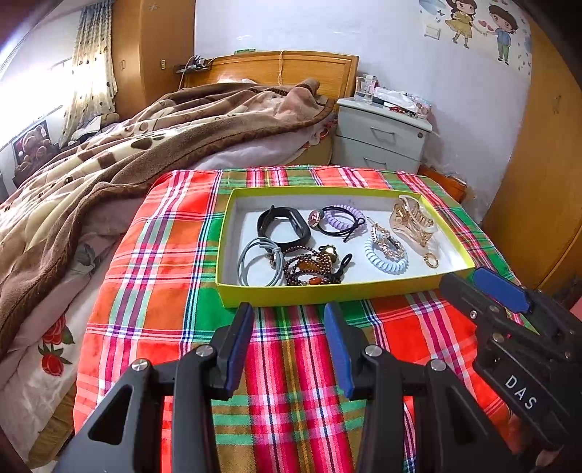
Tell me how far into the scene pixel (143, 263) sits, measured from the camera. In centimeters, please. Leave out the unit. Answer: 21.5
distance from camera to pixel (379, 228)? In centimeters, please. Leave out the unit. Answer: 25.1
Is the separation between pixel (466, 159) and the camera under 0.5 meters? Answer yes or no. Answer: No.
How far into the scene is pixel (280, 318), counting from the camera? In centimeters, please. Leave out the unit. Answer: 18.7
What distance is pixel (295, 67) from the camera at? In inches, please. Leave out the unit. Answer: 40.7
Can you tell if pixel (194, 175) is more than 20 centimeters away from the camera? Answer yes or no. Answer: Yes.
